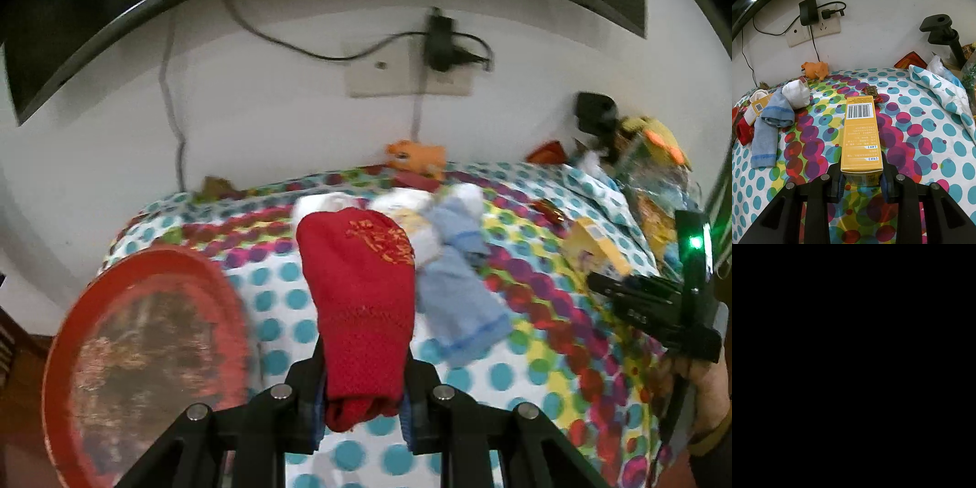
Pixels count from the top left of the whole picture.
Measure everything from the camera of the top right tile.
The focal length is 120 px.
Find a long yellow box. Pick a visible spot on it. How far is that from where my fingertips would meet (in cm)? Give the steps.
Where the fingertips would meet: at (863, 159), depth ~ 12.9 cm
Long yellow box: at (860, 132), depth ~ 9.8 cm
Ahead = object depth - fingertip depth = 9.8 - 12.9 = -3.1 cm
Right of the fingertips ~ -0.3 cm
Down from the fingertips ~ -3.2 cm
Straight-line distance = sqrt(ahead**2 + right**2 + down**2) = sqrt((-3.1)**2 + (-0.3)**2 + (-3.2)**2) = 4.5 cm
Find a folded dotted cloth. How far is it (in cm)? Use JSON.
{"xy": [945, 98], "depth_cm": 16.4}
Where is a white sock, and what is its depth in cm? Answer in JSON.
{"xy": [796, 94], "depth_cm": 18.6}
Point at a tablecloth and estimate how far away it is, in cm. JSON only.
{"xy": [920, 119], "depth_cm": 16.9}
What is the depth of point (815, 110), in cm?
21.3
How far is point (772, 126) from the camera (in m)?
0.17
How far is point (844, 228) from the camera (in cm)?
8.9
